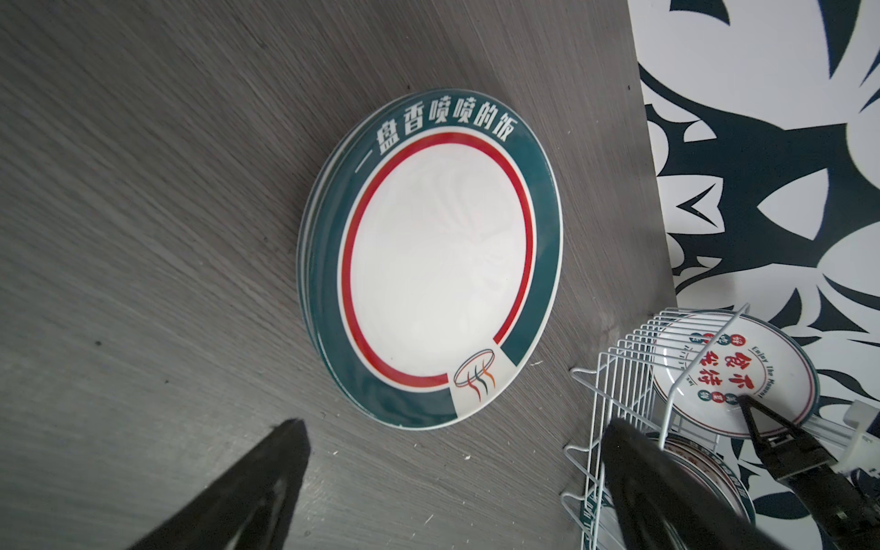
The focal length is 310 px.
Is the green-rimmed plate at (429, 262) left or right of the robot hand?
Left

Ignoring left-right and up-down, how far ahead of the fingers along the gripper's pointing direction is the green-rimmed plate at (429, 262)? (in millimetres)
117 mm

